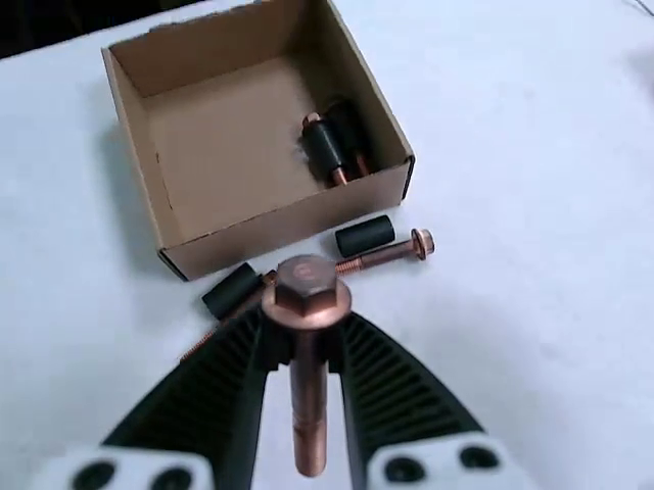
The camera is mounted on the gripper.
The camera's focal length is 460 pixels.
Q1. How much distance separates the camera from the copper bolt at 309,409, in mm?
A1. 137 mm.

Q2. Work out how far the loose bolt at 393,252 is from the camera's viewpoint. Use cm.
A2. Maybe 28.2 cm.

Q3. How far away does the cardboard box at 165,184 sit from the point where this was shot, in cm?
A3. Close to 31.6 cm.

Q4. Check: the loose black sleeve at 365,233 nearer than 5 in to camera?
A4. no

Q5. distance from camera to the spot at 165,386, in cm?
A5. Around 9.5 cm.

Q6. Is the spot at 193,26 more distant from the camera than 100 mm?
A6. yes

